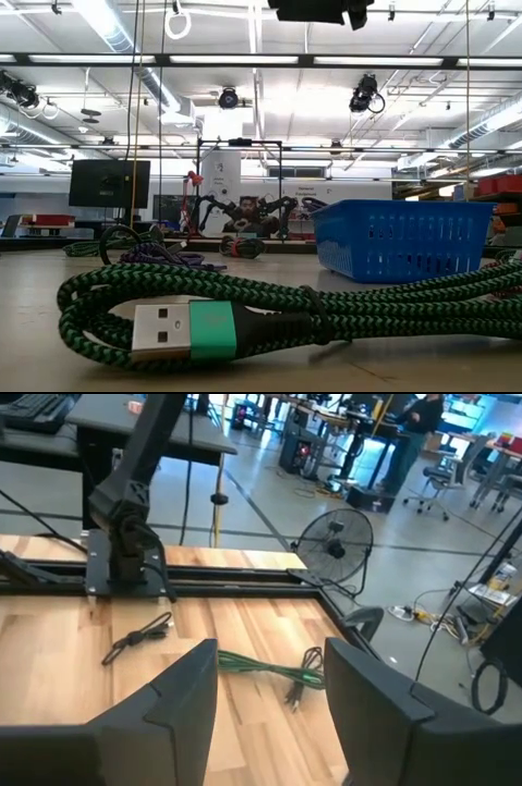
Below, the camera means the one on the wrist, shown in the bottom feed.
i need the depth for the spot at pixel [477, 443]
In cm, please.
~499.5 cm

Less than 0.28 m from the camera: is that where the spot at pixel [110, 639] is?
no

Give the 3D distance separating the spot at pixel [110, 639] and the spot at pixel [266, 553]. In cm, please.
~42.2 cm

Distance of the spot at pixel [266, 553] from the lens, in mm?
~803 mm

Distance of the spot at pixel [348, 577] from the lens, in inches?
~99.2 in

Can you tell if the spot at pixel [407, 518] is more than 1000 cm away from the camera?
no

